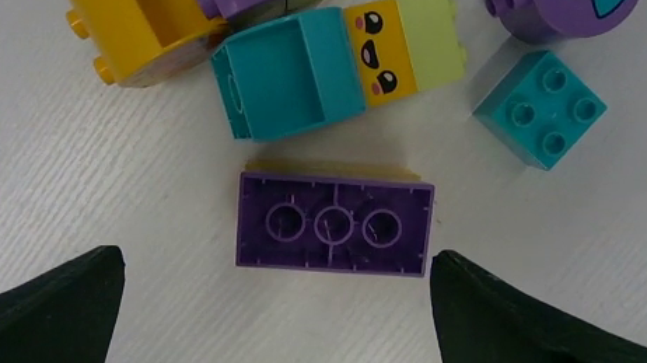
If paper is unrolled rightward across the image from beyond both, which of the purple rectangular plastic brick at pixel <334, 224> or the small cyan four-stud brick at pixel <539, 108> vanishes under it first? the purple rectangular plastic brick
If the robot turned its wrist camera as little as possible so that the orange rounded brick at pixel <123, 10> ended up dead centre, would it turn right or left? left
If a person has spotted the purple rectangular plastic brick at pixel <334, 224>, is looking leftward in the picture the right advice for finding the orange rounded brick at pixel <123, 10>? yes
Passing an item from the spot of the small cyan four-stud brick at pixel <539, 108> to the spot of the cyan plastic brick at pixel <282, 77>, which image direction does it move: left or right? left
